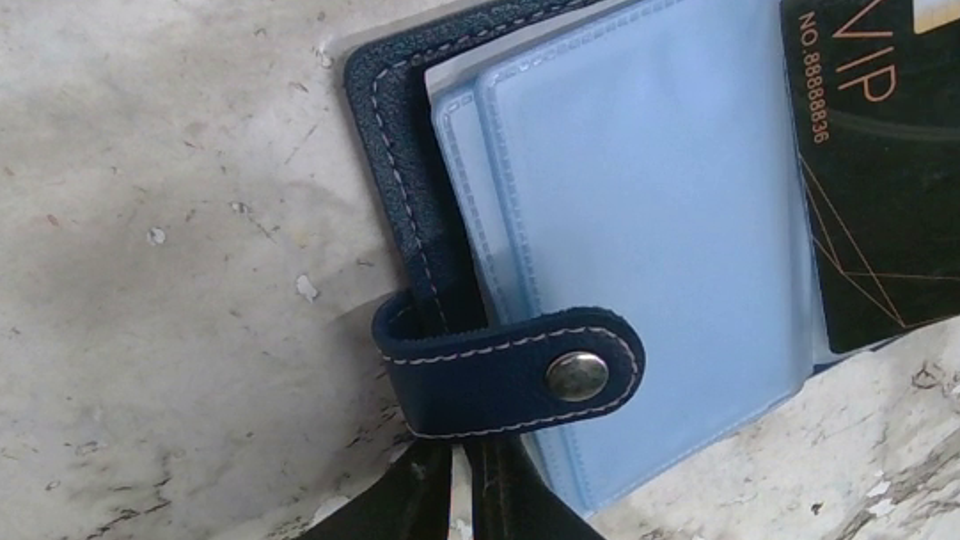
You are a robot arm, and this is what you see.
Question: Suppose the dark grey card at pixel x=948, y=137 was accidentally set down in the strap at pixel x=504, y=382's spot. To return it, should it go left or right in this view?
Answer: right

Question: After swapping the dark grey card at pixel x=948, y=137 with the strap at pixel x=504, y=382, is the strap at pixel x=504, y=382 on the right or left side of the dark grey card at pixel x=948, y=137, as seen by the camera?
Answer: right

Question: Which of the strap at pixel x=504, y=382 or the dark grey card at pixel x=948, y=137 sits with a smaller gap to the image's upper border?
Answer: the dark grey card

